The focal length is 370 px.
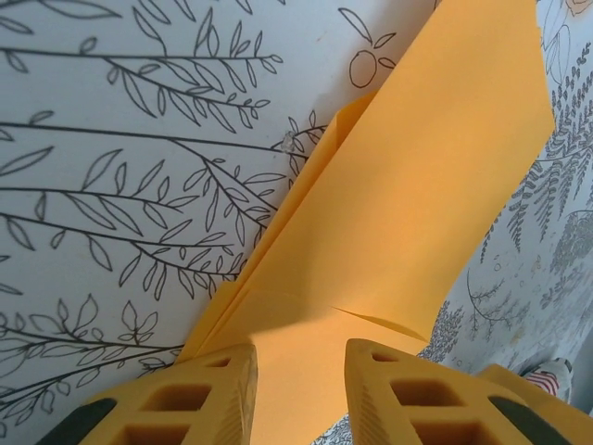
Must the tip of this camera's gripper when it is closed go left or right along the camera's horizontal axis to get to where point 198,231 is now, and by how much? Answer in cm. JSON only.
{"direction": "left", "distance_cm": 2.0}

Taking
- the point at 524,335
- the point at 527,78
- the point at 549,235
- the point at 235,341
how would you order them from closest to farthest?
the point at 235,341 < the point at 527,78 < the point at 549,235 < the point at 524,335

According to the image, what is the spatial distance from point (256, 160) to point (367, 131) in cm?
3.0

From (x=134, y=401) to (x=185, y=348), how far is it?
0.017 m

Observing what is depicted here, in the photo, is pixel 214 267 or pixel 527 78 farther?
pixel 527 78

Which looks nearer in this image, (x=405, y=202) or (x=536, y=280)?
(x=405, y=202)

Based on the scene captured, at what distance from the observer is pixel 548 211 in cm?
19.6

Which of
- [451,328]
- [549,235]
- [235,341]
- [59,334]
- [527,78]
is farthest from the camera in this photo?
[549,235]

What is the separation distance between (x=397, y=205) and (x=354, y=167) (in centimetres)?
2.3

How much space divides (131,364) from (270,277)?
0.034 meters

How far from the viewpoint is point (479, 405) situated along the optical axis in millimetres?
60

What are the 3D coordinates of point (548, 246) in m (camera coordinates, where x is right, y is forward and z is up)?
(0.156, 0.221, -0.014)

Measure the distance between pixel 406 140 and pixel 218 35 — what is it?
0.056 meters

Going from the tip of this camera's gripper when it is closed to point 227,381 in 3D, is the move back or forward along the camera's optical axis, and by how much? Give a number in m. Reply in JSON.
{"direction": "back", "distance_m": 0.023}

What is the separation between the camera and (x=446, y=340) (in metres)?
0.174

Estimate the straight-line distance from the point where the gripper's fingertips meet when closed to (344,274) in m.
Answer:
0.025

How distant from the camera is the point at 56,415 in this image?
0.068 m

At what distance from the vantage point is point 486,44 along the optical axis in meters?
0.099

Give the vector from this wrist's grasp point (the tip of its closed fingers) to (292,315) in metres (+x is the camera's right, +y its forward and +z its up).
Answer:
(-0.002, 0.002, 0.011)

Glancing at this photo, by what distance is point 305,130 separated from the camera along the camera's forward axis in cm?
7.8

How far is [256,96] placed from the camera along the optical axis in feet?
0.224

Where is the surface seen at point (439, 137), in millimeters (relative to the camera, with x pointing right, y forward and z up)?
(42, 103, 24)

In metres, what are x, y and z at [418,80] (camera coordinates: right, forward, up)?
(0.031, 0.090, 0.035)

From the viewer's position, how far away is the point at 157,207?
65 millimetres

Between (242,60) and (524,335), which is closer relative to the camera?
(242,60)

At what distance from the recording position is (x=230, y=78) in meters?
0.064

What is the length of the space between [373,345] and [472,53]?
0.264 feet
